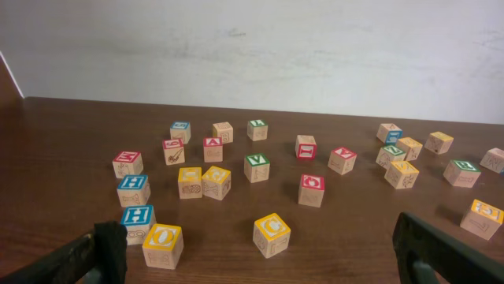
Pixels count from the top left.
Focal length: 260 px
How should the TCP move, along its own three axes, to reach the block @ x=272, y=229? 2.2 centimeters to the right, 13.4 centimeters down, 13.7 centimeters forward
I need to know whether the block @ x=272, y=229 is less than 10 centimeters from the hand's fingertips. nope
